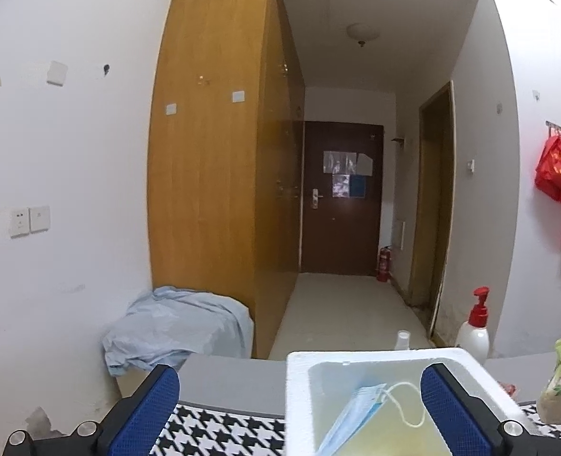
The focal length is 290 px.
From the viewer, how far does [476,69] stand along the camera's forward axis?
1.371 metres

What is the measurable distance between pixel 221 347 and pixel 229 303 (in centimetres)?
26.4

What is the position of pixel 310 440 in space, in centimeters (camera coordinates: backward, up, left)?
(-13.8, -12.3, -1.6)

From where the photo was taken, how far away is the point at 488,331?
1206 millimetres

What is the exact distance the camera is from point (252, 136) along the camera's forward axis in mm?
1338

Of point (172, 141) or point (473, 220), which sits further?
point (473, 220)

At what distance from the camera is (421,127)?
98.43 inches

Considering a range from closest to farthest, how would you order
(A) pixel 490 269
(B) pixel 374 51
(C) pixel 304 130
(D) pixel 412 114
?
(A) pixel 490 269 < (B) pixel 374 51 < (D) pixel 412 114 < (C) pixel 304 130

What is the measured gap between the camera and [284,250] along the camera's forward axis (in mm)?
2467

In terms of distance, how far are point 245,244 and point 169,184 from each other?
19.89 inches

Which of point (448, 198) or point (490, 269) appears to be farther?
point (448, 198)

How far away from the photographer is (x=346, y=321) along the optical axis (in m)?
2.394

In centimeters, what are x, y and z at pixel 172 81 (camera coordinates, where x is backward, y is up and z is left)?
(-136.0, 80.8, 57.9)

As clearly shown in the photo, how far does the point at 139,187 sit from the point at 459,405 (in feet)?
5.034

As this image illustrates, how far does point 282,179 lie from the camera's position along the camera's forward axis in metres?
2.237

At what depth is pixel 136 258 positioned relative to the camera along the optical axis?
1352 mm

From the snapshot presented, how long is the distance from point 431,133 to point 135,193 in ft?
8.264

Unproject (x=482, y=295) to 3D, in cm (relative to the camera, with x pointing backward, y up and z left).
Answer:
(-31.1, -7.8, -26.5)

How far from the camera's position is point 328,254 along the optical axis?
3890 mm

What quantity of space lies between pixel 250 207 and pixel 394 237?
8.871 feet

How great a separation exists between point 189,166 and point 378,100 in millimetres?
3165

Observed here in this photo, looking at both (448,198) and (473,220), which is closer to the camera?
(473,220)

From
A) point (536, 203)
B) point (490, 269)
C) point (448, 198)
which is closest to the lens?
point (536, 203)
